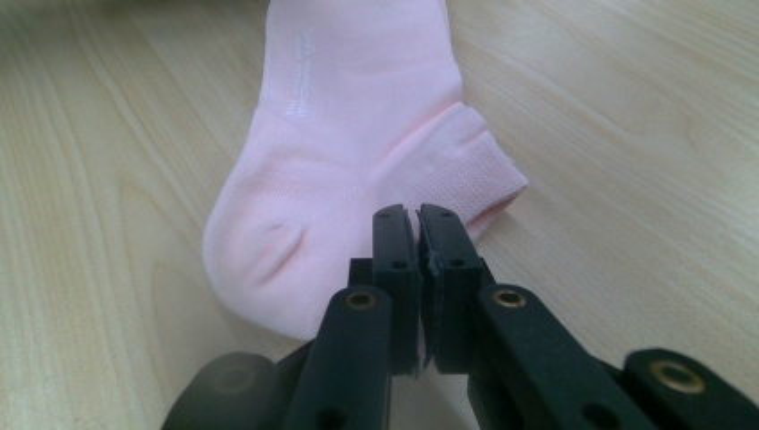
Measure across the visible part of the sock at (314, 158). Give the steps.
True span ≈ 9.8 cm
Edge pixels: (214, 205), (461, 90)
Span in the image = sqrt((461 - 214)^2 + (205 - 90)^2) = 272 px
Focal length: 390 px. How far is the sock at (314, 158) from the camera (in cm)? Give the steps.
Distance from the camera = focal length * true span / span in the image = 390 * 9.8 / 272 = 14.1 cm
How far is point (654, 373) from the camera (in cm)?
5.3
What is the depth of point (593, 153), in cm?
13.9
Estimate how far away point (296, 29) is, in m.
0.17
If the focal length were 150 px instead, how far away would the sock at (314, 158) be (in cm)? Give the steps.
Distance from the camera = focal length * true span / span in the image = 150 * 9.8 / 272 = 5.4 cm
